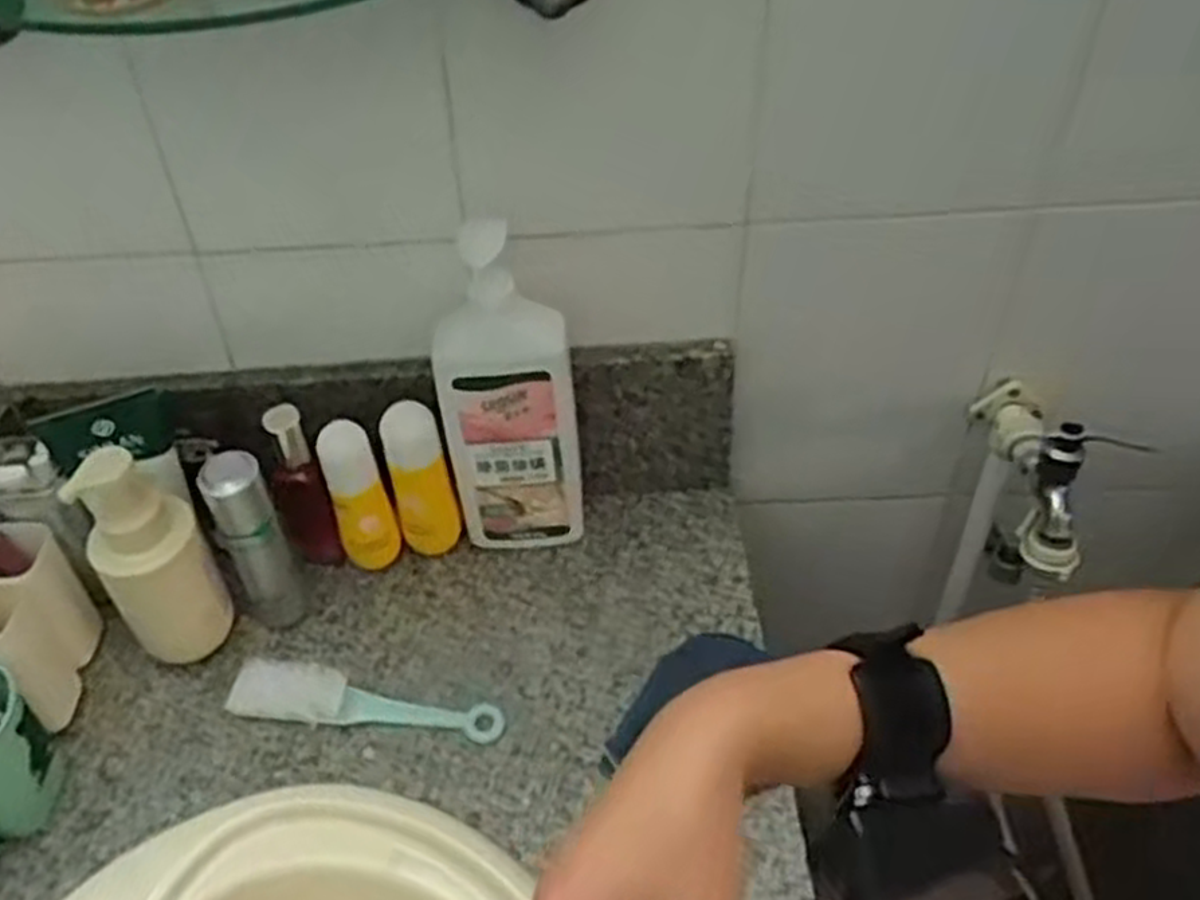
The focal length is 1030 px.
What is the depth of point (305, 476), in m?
0.785
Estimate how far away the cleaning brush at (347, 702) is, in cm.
73.8
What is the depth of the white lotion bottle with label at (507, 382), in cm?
75.7
